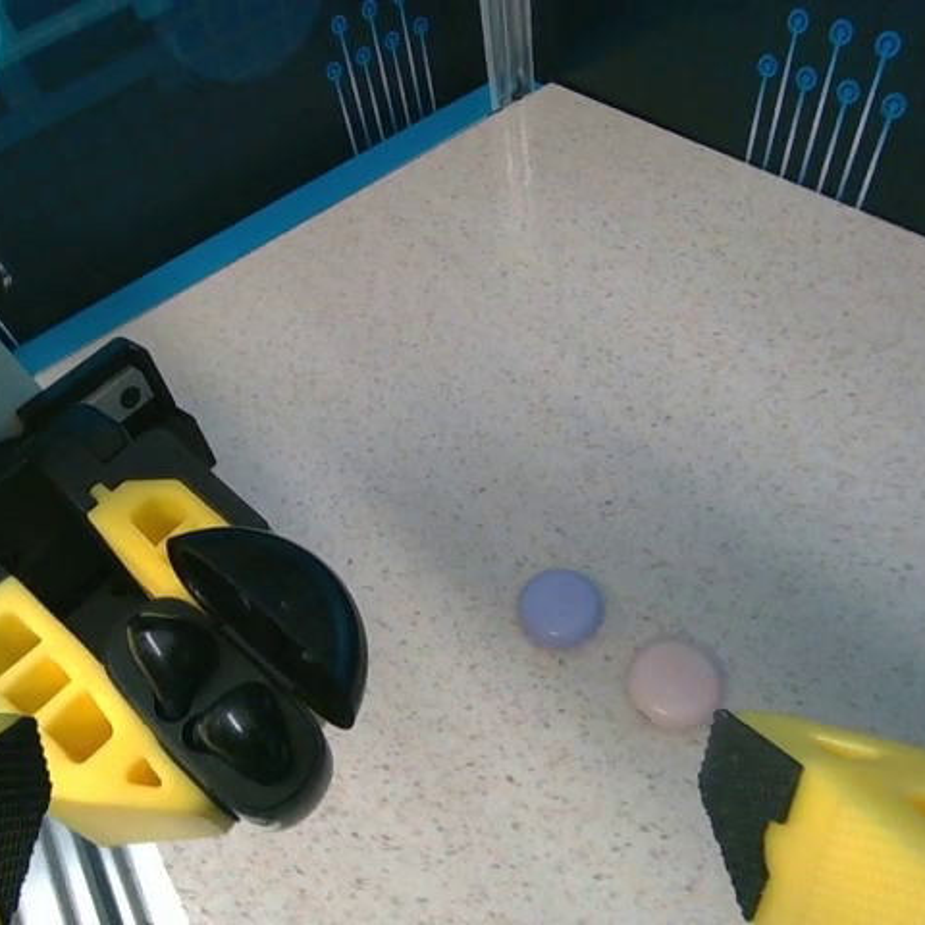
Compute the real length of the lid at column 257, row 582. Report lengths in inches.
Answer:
1.5 in
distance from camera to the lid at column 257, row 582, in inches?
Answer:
5.1 in
